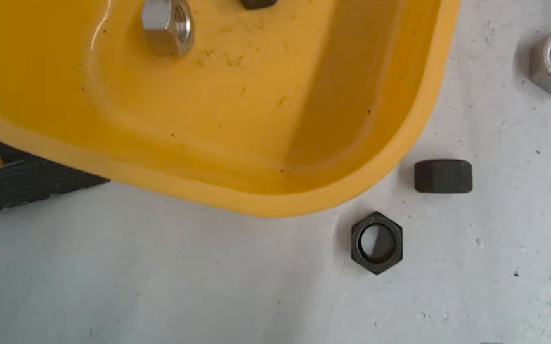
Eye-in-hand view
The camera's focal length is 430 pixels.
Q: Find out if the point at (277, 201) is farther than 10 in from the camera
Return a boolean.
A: False
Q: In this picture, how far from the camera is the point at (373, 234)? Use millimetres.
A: 176 mm
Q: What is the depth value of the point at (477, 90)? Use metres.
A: 0.174 m
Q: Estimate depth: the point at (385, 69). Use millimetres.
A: 177 mm
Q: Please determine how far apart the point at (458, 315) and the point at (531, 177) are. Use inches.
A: 2.4 in
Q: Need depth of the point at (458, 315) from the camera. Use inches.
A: 6.8 in
